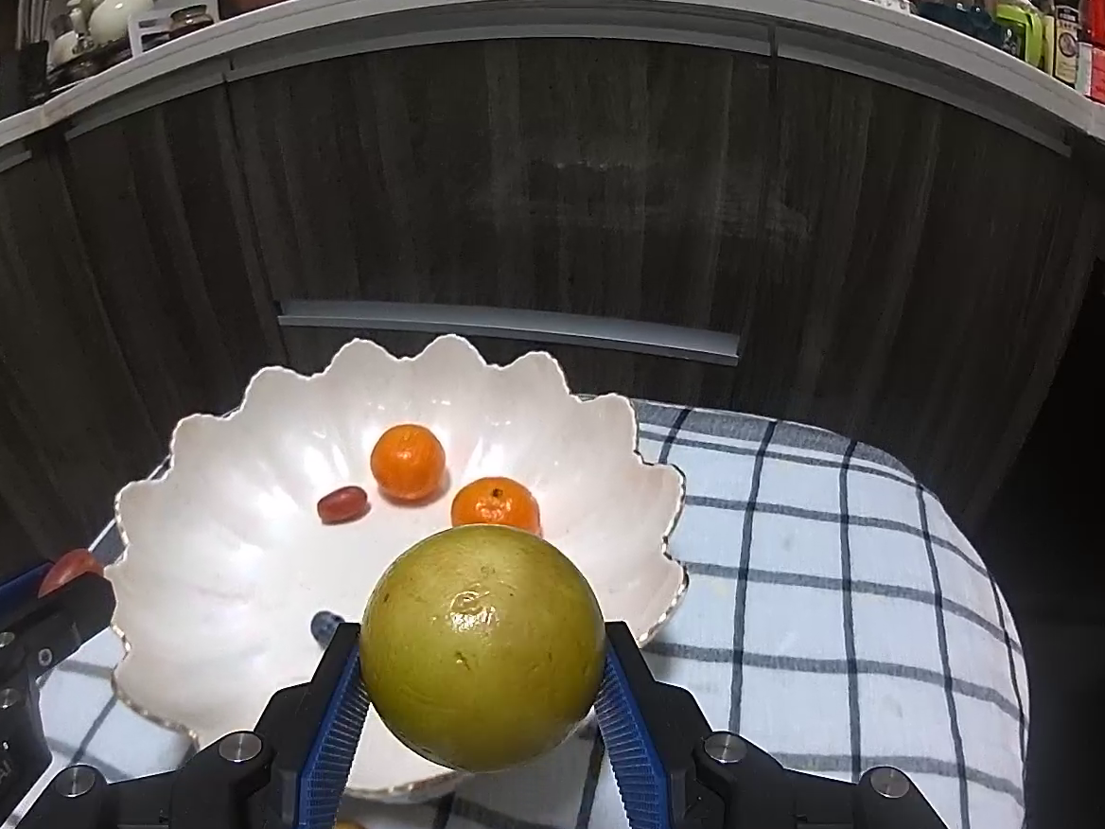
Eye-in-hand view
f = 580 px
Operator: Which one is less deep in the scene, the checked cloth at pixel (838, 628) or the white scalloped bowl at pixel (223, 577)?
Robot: The checked cloth is nearer.
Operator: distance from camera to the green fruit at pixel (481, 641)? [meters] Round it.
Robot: Somewhere near 0.09 m.
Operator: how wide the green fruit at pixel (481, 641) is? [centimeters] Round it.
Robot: I'd estimate 4 cm.
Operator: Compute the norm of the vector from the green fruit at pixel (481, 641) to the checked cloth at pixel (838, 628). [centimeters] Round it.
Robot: Best guess: 26 cm.
